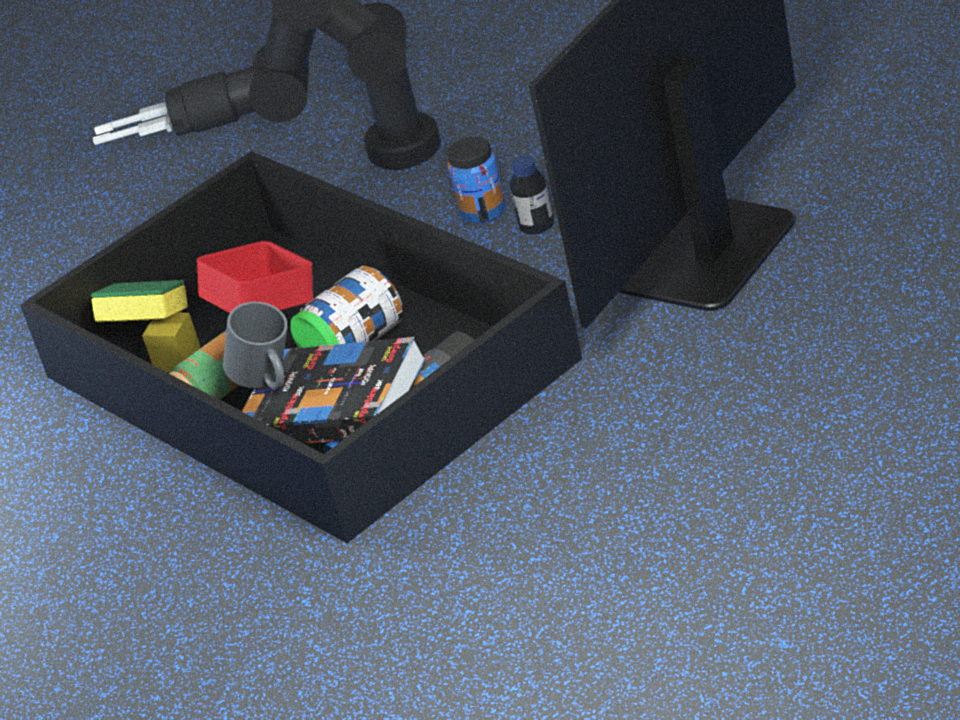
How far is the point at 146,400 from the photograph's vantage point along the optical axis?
305.8 centimetres

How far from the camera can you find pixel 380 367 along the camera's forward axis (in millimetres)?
2953

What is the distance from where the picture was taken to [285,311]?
10.703 ft

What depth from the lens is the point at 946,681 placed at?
8.215ft

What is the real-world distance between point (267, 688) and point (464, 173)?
872mm

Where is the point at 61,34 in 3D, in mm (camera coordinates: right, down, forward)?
(-679, -528, 4033)

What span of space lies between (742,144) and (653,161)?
22.7 cm

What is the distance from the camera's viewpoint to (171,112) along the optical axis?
3.465 metres

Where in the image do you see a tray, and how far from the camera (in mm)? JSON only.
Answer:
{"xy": [255, 277], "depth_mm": 3189}

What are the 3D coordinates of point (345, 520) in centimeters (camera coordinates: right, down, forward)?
(-15.4, 18.4, 284.9)

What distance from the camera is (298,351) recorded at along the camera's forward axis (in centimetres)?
304.9

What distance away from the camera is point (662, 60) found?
2.991 m

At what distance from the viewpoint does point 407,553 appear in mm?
2829

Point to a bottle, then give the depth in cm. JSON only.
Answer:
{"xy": [530, 197], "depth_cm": 326.0}

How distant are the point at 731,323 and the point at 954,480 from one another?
0.417 metres

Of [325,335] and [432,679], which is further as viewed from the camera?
[325,335]

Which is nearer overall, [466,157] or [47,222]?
[466,157]

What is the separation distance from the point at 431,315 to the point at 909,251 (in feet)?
2.000

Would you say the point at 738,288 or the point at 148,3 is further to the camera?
the point at 148,3
